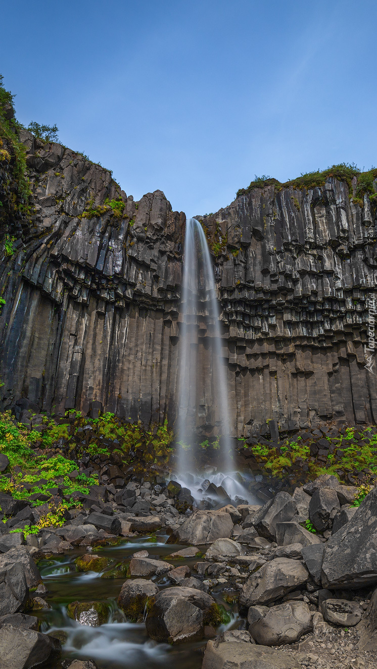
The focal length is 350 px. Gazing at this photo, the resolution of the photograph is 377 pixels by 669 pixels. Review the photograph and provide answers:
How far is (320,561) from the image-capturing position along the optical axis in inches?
194

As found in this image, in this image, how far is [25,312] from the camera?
48.0 ft

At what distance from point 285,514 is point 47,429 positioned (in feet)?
31.1

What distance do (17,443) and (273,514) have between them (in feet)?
27.3

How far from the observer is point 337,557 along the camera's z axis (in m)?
4.48

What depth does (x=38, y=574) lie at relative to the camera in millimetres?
5785

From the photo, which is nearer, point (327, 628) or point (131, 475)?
point (327, 628)

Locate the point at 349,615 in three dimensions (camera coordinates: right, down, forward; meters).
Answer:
(1.86, 3.23, 4.07)

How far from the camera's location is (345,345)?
20.4 metres

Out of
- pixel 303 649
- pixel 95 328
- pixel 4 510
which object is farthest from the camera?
pixel 95 328

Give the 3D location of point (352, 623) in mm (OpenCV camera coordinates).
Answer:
(1852, 3264, 3996)

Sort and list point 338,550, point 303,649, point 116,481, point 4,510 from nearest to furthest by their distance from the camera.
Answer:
point 303,649 → point 338,550 → point 4,510 → point 116,481

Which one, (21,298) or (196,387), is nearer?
(21,298)

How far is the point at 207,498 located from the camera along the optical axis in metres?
13.6

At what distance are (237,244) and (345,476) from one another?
43.0 ft

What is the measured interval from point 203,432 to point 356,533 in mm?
15824

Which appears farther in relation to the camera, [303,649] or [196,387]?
[196,387]

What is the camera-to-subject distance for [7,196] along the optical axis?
521 inches

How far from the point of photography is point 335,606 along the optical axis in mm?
4250

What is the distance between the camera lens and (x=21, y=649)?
362 cm

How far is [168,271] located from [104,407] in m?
8.01

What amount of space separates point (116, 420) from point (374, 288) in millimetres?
15369

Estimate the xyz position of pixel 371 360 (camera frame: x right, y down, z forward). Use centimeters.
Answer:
(1023, 144, 1977)
